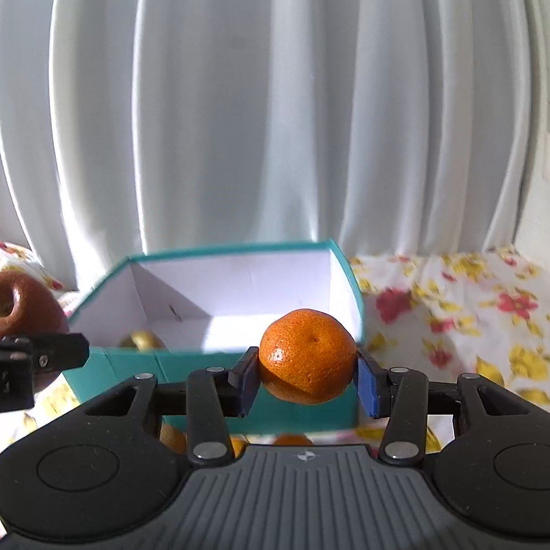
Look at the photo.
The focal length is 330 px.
In the real scene, the floral cloth at column 491, row 314 and the tangerine at column 307, row 354 are separated by 409 mm, point to point.
The span of the tangerine at column 307, row 354 from edge to edge is 40 mm.
Looking through the camera, the tangerine at column 307, row 354 is about 124 mm away.
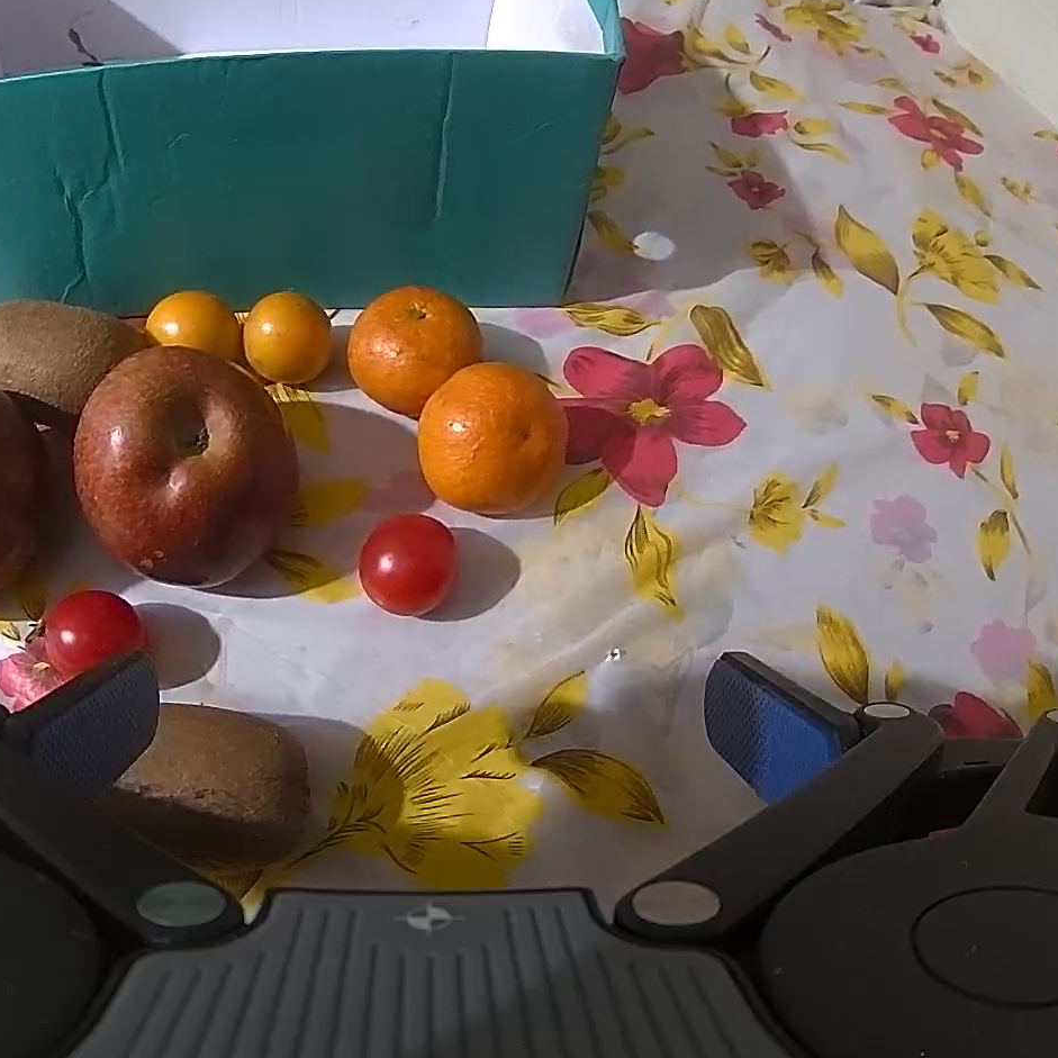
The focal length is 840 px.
In the real scene, the apple at column 182, row 448 and the kiwi at column 45, row 352 are separated by 70 mm, point to point.
The span of the apple at column 182, row 448 from edge to edge is 66 mm.
Looking through the camera, the apple at column 182, row 448 is about 218 mm away.
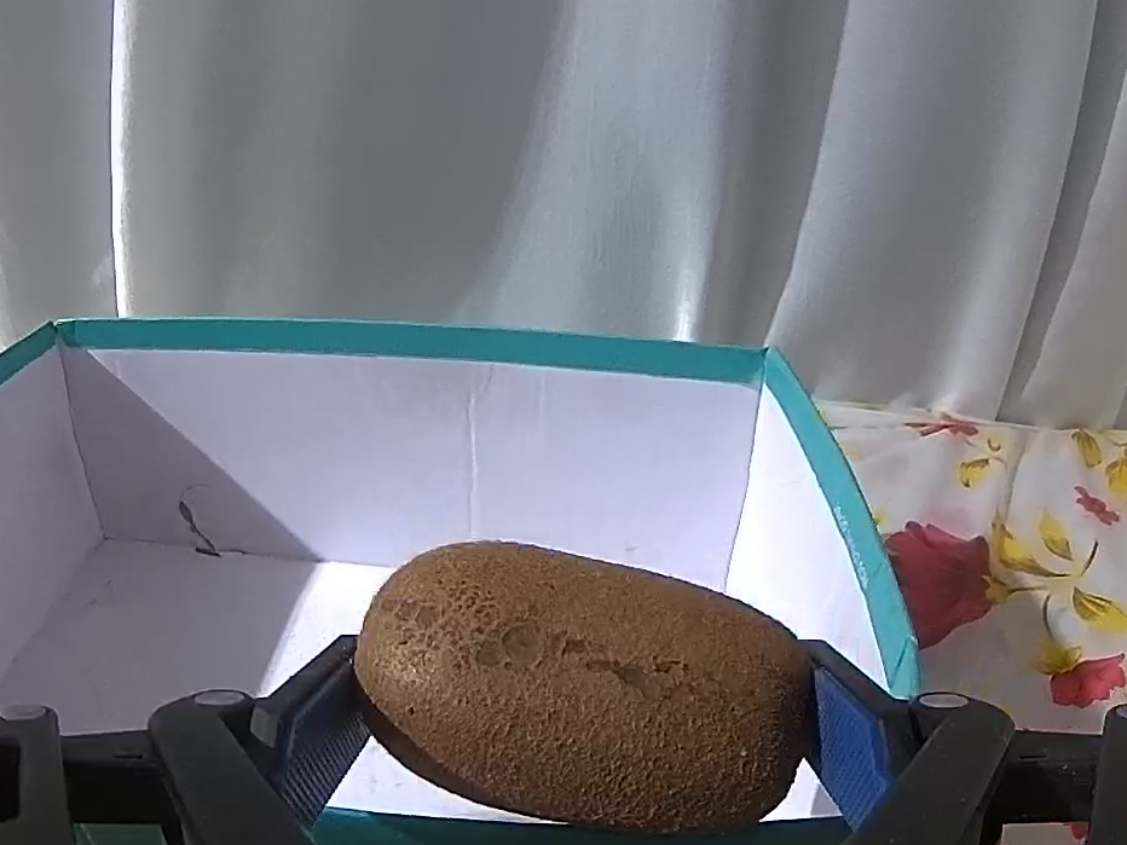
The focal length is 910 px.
Looking through the camera, the kiwi is about 114 mm away.
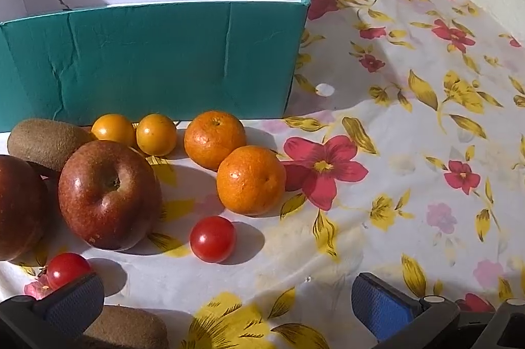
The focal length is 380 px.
Looking through the camera, the kiwi at column 44, row 143 is about 241 mm away.
